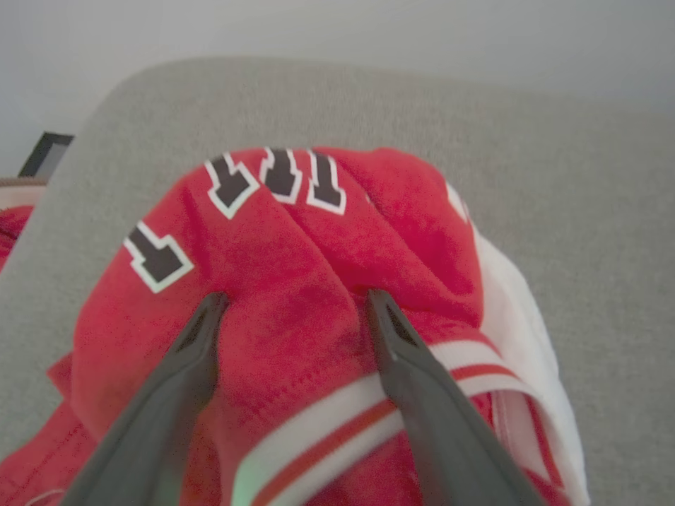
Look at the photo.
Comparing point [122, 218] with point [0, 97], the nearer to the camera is point [122, 218].
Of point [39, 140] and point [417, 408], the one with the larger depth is point [39, 140].
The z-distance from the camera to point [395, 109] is 22.4 cm.
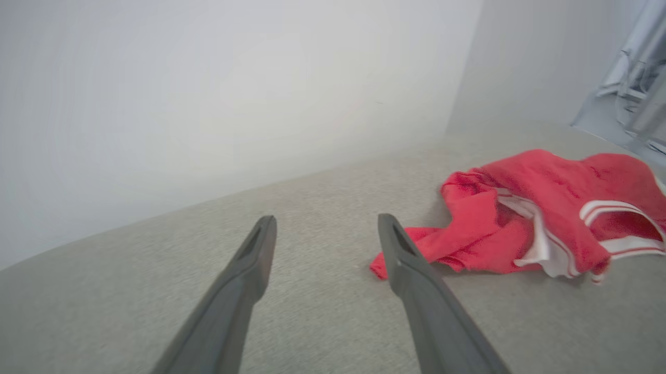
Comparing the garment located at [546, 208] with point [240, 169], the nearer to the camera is the garment located at [546, 208].
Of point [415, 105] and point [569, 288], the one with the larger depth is point [415, 105].
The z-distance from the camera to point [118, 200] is 45.9 cm.
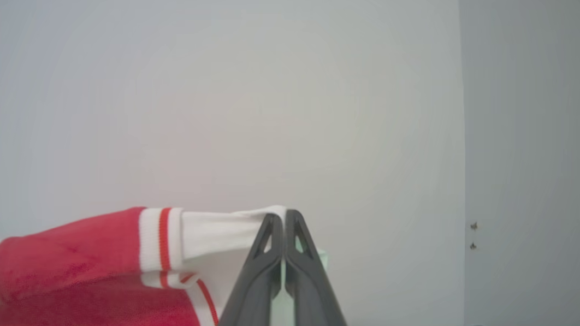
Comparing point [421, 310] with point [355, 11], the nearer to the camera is point [355, 11].
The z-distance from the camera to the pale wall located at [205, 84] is 33.3 cm.
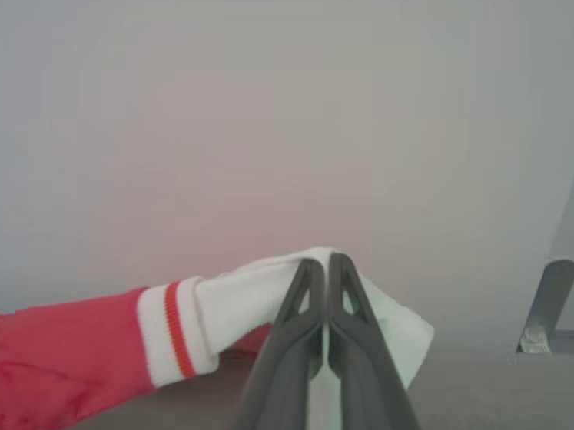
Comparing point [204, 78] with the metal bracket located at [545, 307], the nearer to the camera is point [204, 78].
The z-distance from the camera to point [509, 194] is 35.7 cm.
